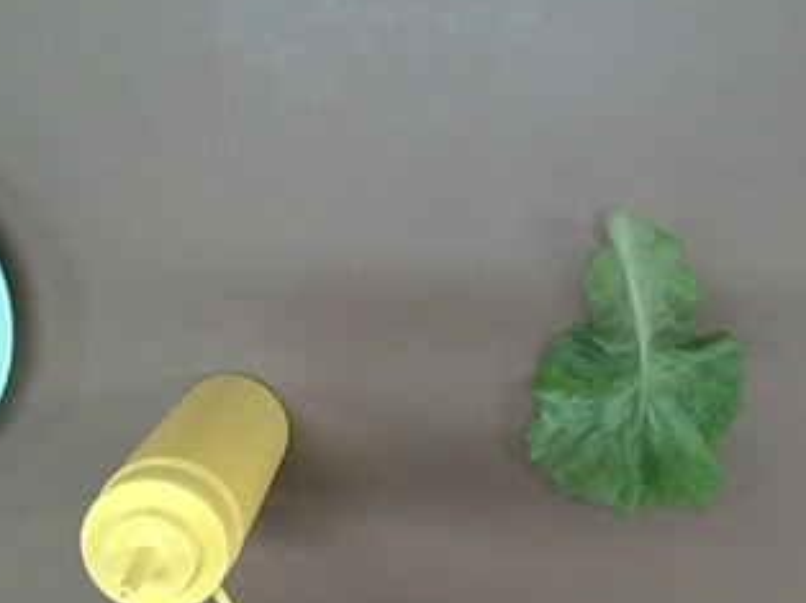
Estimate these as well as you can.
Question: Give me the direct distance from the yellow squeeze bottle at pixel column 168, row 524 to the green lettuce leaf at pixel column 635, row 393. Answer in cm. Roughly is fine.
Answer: 26 cm

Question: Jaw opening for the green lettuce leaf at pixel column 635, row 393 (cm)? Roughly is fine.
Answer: 11 cm

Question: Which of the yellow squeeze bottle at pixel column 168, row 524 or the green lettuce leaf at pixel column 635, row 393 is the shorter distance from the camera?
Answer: the yellow squeeze bottle

